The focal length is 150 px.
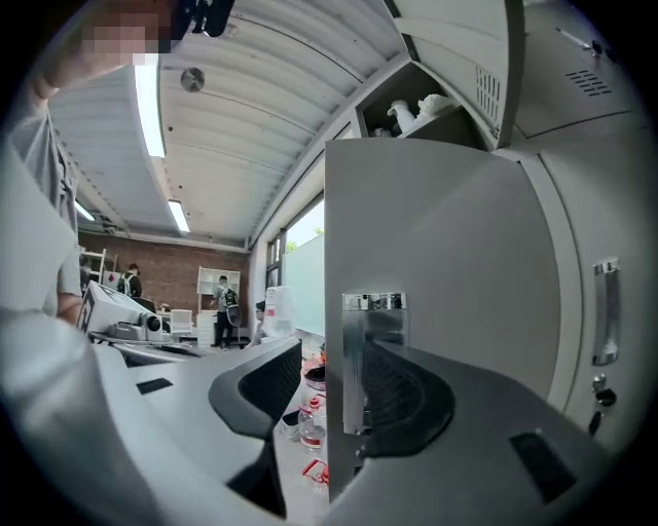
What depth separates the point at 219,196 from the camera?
2.27 meters

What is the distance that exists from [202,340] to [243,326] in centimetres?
117.8

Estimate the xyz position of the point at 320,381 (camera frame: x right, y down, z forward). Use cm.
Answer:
(-8.3, 102.1, 117.8)

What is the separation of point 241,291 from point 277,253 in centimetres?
177.2

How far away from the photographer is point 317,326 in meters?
1.81

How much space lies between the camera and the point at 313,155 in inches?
58.57

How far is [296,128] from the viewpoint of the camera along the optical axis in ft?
4.31

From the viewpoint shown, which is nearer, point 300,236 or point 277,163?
point 277,163

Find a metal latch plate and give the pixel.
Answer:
(354, 358)

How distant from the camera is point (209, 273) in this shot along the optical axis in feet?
11.57

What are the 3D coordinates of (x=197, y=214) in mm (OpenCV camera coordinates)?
(-2823, -1105, 2650)

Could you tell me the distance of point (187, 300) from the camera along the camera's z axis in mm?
3171

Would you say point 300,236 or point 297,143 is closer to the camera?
point 297,143

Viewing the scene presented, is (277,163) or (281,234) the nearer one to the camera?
(277,163)

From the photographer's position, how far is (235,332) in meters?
3.55

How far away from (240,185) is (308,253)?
1.57 metres

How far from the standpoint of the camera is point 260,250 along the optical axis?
12.077 feet

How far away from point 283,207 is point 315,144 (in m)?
1.15

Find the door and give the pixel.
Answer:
(442,248)
